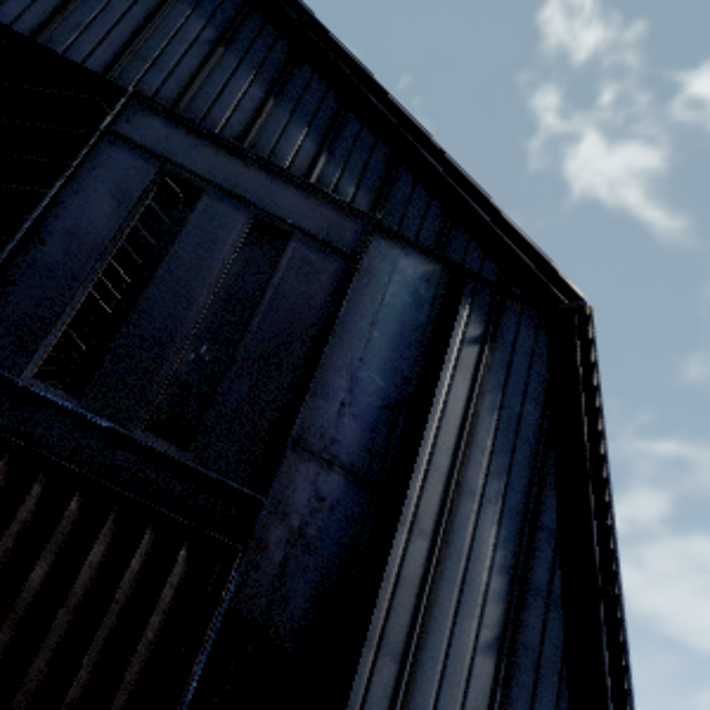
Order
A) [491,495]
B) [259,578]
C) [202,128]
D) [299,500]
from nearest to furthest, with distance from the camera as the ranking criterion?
[259,578] → [299,500] → [491,495] → [202,128]

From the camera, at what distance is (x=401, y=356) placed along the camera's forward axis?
11.9 metres

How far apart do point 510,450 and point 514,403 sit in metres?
0.87

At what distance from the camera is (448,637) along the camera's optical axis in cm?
1008

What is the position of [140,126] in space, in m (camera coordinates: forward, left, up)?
(11.83, 3.44, 3.66)

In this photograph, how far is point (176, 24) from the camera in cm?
1348

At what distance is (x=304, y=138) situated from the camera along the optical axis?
527 inches

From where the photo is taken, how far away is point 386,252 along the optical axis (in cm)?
1283

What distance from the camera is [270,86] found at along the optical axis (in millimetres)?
13670

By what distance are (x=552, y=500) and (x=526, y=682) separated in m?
2.72

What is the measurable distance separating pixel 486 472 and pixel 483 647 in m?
2.51

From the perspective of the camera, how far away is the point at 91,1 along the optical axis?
12932 millimetres

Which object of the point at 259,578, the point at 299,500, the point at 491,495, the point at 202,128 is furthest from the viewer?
the point at 202,128

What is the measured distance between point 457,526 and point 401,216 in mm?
5484

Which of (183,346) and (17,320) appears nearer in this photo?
(17,320)

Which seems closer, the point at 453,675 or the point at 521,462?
the point at 453,675

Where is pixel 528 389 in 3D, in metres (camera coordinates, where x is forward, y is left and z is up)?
(12.65, -2.78, -0.55)

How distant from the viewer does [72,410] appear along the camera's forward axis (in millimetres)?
9256

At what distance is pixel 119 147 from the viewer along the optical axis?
11463 millimetres

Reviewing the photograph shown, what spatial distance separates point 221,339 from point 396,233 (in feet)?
12.9

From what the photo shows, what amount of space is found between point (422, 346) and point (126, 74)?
6.74m

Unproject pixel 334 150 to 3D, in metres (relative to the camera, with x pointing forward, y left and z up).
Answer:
(13.53, 0.39, 3.66)

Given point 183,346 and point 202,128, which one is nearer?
point 183,346
